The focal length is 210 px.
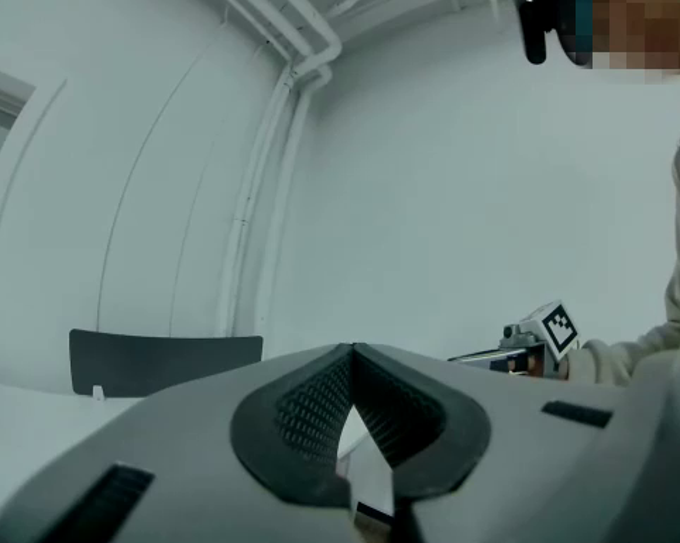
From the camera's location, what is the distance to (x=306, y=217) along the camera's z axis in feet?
4.354

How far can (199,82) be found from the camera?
75.0 centimetres

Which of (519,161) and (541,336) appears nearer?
(541,336)

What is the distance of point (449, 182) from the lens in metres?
0.923

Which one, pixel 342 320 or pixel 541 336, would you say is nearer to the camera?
pixel 541 336

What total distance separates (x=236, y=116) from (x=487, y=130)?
141.8cm

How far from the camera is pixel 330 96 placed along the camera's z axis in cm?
151.7

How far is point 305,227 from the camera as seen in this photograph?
1.315 metres

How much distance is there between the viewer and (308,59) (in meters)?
1.046

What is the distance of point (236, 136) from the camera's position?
991mm

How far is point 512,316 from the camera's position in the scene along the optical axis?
707mm

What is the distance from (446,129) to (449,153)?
182mm

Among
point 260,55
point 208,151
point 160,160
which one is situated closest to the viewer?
point 160,160

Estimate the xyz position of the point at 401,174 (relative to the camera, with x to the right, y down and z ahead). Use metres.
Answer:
(0.338, -0.533, 1.062)

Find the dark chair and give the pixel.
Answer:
(161, 360)

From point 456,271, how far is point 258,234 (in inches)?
40.45

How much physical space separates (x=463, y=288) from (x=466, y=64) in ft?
5.096

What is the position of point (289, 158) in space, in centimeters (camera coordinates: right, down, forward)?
(-32.9, -71.5, 122.7)
